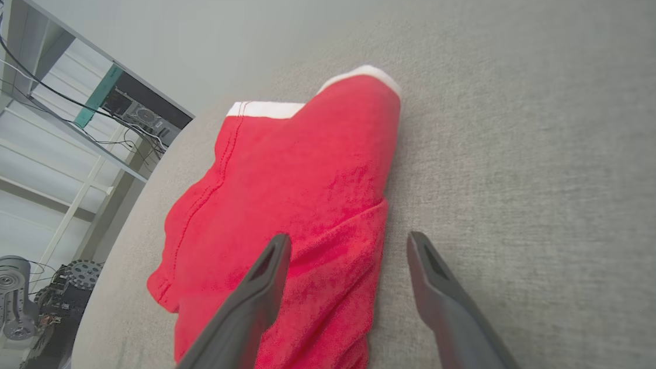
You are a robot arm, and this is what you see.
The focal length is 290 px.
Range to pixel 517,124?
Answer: Approx. 12.1 cm.
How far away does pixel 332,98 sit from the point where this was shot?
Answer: Approx. 15.1 cm.
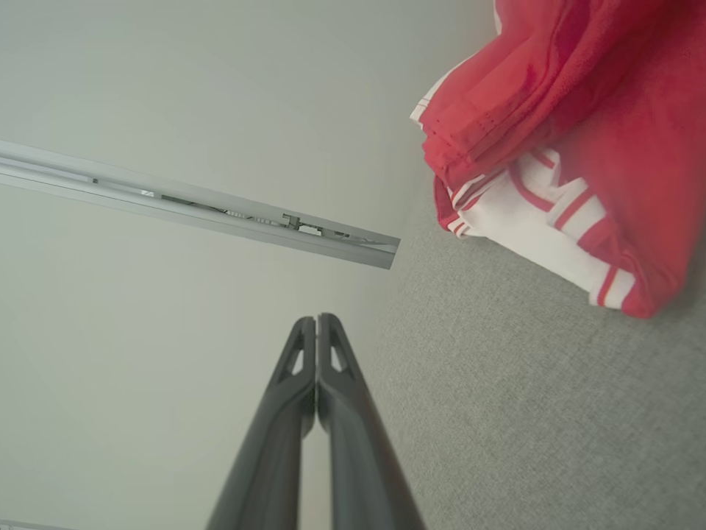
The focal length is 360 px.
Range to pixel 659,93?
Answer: Approx. 17.3 cm.
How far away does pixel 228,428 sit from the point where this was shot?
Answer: Approx. 84.2 cm.
